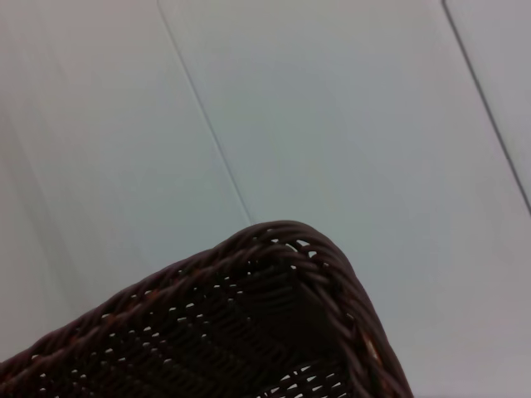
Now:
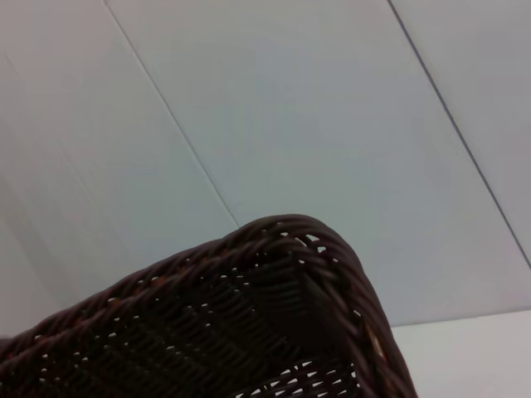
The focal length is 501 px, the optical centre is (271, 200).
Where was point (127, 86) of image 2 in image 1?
[181, 115]
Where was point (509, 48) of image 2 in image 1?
out of view
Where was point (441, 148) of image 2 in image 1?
[511, 221]
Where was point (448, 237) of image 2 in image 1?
[506, 316]
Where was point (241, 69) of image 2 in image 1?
[302, 112]
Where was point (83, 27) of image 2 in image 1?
[145, 52]
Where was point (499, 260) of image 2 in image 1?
out of view
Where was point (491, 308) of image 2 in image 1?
out of view
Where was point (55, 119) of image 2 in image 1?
[103, 137]
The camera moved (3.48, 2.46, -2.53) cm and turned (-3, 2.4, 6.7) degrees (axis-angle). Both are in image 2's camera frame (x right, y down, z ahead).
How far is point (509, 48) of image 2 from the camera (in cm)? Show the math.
Same point in image 1: out of view, so can't triangulate
Estimated depth ≈ 47.0 cm
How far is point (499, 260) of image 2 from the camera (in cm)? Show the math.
Same point in image 1: out of view, so can't triangulate
Estimated depth ≈ 55.8 cm
